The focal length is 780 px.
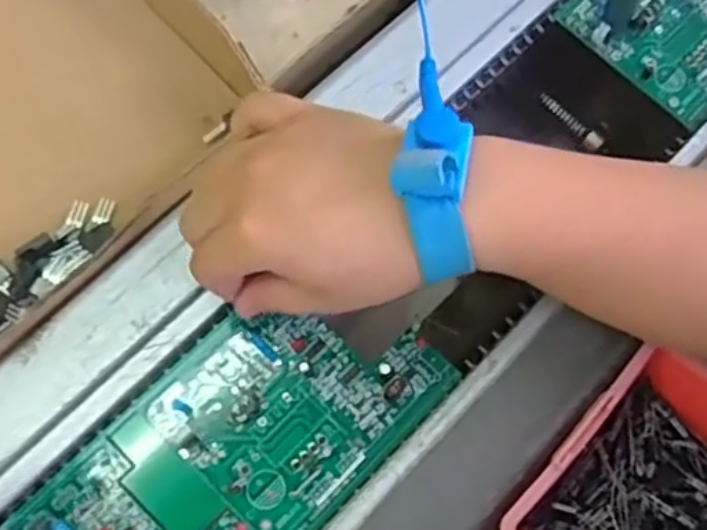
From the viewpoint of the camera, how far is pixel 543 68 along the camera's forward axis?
475 mm

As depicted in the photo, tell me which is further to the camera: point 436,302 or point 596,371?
point 436,302

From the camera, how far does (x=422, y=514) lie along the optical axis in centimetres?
31.9

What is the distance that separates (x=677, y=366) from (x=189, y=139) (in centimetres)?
26.0

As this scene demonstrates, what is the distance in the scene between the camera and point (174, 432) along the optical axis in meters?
0.342

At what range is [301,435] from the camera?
0.341m

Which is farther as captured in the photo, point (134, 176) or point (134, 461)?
point (134, 176)

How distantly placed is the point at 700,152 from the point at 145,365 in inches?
11.21

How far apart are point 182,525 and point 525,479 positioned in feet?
0.478

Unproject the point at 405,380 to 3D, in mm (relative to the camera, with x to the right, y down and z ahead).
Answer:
(24, 52, 346)

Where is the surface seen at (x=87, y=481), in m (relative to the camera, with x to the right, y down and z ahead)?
(-0.111, 0.092, 0.338)

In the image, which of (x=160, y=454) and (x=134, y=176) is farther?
(x=134, y=176)

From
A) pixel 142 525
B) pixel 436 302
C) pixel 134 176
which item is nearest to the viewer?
pixel 142 525

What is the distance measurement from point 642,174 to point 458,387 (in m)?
0.122

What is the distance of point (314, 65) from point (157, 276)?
14.7 cm

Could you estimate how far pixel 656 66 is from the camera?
400 mm

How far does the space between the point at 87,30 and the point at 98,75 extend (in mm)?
24

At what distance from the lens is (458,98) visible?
0.397 m

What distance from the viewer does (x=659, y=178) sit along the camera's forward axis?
0.312 meters

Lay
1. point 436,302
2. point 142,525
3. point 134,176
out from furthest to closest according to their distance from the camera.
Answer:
point 436,302
point 134,176
point 142,525

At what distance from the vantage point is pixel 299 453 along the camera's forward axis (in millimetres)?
338

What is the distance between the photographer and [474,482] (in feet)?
1.060

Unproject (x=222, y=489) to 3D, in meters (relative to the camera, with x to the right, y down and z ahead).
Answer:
(-0.055, 0.096, 0.333)
